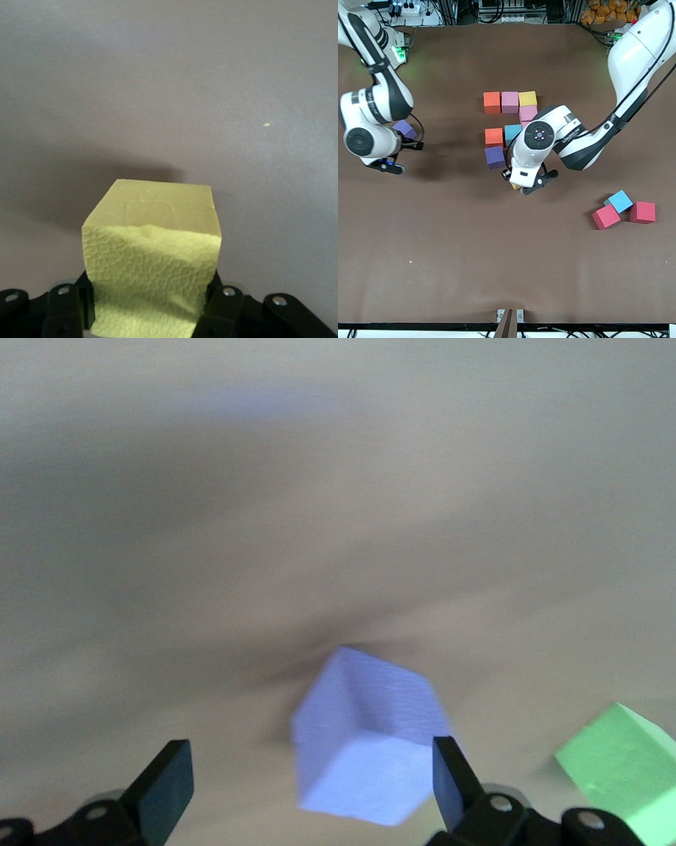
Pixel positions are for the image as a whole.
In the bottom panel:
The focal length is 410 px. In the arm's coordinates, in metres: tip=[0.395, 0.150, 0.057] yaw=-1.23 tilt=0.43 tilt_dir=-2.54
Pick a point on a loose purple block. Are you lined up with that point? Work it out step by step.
Loose purple block: at (365, 745)
Spot straight below the gripper: (304, 645)
Offset right in the image ≈ 0.022 m
Offset up in the image ≈ -0.014 m
Image right, in the arm's axes = (cos(yaw), sin(yaw)) = (cos(-1.23), sin(-1.23)) = (0.334, -0.942)
Image up, in the arm's axes = (-sin(yaw), cos(yaw)) = (0.942, 0.334)
Move = offset right · image right + offset up · image up = 0.022 · (0.334, -0.942) + (-0.014) · (0.942, 0.334) = (-0.006, -0.025) m
New position = tip + move = (0.395, 0.150) + (-0.006, -0.025) = (0.389, 0.125) m
Length of the move = √((-0.006)² + (-0.025)²) = 0.026 m
Lined up (within 0.02 m)? 0.026 ≥ 0.02, so no
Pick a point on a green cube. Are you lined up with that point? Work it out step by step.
Green cube: at (624, 767)
Spot straight below the gripper: (304, 645)
Offset right in the image ≈ 0.203 m
Offset up in the image ≈ -0.098 m
Image right, in the arm's axes = (cos(yaw), sin(yaw)) = (cos(-1.23), sin(-1.23)) = (0.334, -0.942)
Image up, in the arm's axes = (-sin(yaw), cos(yaw)) = (0.942, 0.334)
Move = offset right · image right + offset up · image up = 0.203 · (0.334, -0.942) + (-0.098) · (0.942, 0.334) = (-0.025, -0.224) m
New position = tip + move = (0.395, 0.150) + (-0.025, -0.224) = (0.370, -0.074) m
Length of the move = √((-0.025)² + (-0.224)²) = 0.225 m
Lined up (within 0.02 m)? 0.225 ≥ 0.02, so no
